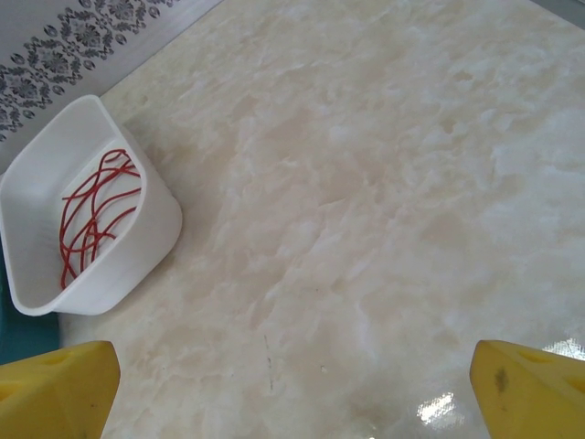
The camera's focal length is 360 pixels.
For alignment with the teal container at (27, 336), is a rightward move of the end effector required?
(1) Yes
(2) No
(2) No
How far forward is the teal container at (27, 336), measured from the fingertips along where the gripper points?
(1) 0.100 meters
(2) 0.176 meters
(2) 0.176 meters
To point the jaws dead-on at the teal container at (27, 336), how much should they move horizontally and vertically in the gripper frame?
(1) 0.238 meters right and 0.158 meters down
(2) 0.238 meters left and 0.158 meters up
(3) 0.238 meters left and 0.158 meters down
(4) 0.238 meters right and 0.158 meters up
(3) 0.238 meters left and 0.158 meters down
